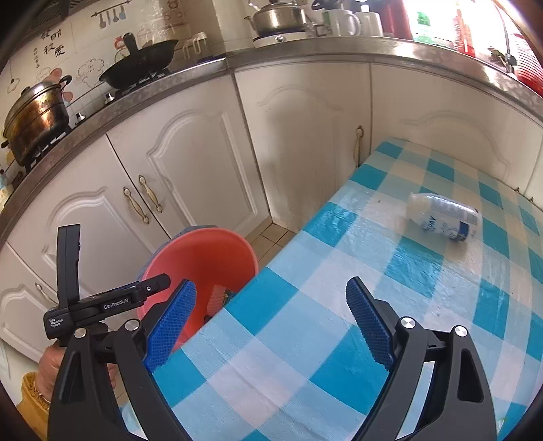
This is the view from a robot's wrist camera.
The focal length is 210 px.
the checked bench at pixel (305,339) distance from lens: 14.4 cm
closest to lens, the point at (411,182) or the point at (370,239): the point at (370,239)
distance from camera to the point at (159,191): 52.1 cm
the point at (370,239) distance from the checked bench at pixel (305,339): 12.0 cm
